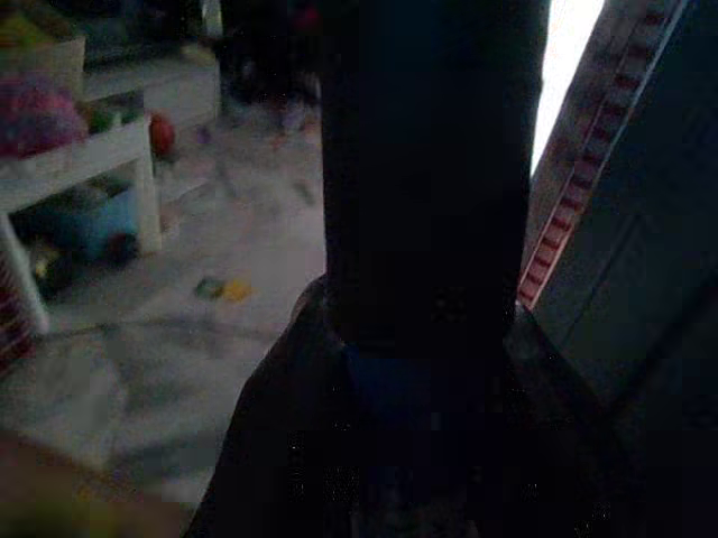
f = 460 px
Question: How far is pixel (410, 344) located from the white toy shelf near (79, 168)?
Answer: 114.1 cm

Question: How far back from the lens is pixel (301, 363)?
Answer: 6.5 cm

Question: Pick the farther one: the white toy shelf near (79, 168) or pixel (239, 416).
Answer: the white toy shelf near (79, 168)

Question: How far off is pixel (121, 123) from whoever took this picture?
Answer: 110.2 cm

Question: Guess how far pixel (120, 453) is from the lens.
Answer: 85.1 cm

